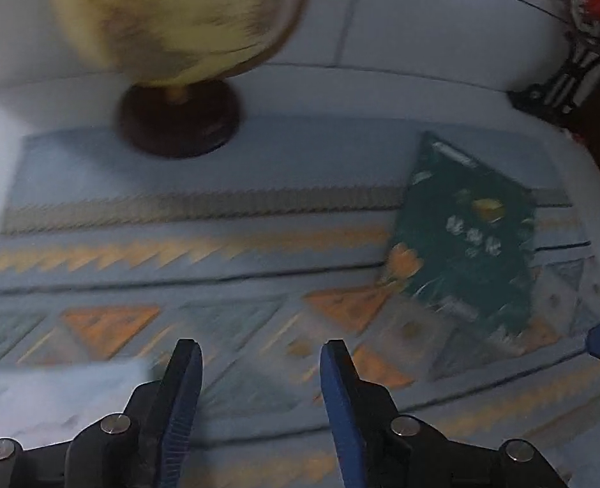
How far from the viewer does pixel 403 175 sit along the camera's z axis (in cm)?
41.2

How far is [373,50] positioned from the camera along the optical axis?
1.574 feet

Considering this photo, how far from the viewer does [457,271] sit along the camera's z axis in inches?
14.21

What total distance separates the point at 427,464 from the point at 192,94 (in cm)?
40.1

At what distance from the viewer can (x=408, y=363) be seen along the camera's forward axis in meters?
0.310

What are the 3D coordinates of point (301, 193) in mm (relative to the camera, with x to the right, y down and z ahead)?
(2, -48, 372)

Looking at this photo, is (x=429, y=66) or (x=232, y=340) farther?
(x=429, y=66)

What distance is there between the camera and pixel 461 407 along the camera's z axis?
0.298 metres

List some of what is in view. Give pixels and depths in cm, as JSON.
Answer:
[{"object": "patterned cloth", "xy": [197, 259], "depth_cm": 31.9}]

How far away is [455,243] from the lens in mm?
376

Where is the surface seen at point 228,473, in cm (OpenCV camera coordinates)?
(-4.7, 16.3, 24.2)

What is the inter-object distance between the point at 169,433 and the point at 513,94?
682 mm

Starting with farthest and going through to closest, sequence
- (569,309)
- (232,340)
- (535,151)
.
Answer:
(535,151) > (569,309) > (232,340)

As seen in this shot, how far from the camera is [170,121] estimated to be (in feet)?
1.201

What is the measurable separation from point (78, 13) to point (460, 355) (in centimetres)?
40.7

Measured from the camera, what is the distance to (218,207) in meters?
0.347

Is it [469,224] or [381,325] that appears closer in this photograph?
[381,325]

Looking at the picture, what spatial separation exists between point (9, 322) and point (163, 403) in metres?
0.268
